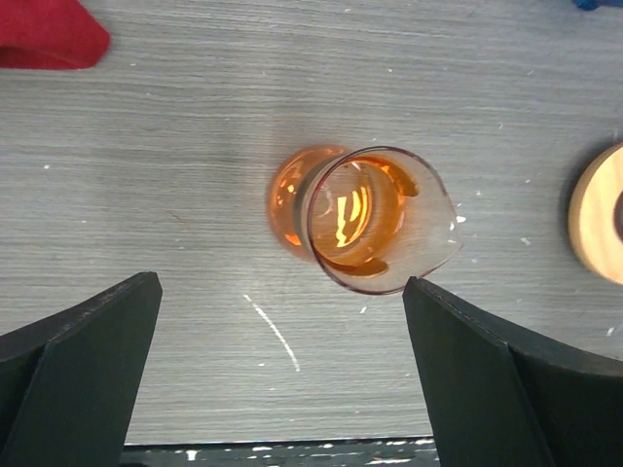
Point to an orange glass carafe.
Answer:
(360,219)

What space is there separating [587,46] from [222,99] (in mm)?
297

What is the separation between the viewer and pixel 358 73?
1.048ft

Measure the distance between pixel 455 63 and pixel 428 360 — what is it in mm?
279

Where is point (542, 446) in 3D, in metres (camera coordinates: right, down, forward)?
(0.039, 0.036, 0.072)

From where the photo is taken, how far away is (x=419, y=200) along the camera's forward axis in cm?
23.3

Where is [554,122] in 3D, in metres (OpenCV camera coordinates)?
(0.199, -0.091, 0.356)

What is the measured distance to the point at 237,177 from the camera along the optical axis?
312mm

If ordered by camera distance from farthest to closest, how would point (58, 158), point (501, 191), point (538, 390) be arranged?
point (501, 191) > point (58, 158) > point (538, 390)

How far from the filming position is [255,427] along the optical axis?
34.2 centimetres

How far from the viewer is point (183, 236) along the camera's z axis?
0.310m

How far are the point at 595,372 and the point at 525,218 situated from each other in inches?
12.87

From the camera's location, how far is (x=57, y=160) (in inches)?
11.27

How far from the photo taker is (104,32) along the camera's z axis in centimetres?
27.0

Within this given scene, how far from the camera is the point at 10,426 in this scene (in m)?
0.066

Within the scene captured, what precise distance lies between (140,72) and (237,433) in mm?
289

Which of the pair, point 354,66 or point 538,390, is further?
point 354,66

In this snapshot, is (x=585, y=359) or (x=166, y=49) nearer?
(x=585, y=359)
